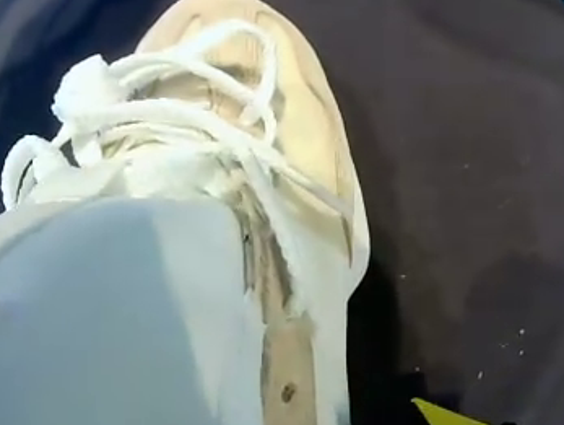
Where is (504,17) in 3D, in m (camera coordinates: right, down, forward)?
(0.144, -0.147, 0.174)

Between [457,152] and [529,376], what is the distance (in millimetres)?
128

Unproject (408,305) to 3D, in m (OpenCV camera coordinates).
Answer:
(0.059, 0.043, 0.148)

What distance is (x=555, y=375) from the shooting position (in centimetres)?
12.8

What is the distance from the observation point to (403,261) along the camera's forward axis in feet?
0.500

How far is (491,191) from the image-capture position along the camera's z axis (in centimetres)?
15.3

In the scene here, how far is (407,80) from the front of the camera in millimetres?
170

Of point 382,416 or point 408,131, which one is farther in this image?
point 408,131

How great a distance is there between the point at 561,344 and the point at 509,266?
59mm

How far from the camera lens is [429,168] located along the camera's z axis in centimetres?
15.9

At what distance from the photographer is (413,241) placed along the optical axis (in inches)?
6.04

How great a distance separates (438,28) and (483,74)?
4.0cm

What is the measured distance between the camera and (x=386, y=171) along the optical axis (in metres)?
0.162

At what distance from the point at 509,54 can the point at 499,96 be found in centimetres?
4.0

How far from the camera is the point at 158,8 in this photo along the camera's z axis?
0.670 feet

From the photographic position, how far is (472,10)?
0.581ft

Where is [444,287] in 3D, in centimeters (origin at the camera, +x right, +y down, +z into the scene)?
(7.7, 3.4, 14.7)

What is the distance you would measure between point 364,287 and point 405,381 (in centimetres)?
5.1

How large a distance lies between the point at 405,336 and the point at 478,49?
0.578 ft

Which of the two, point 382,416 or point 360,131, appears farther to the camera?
point 360,131
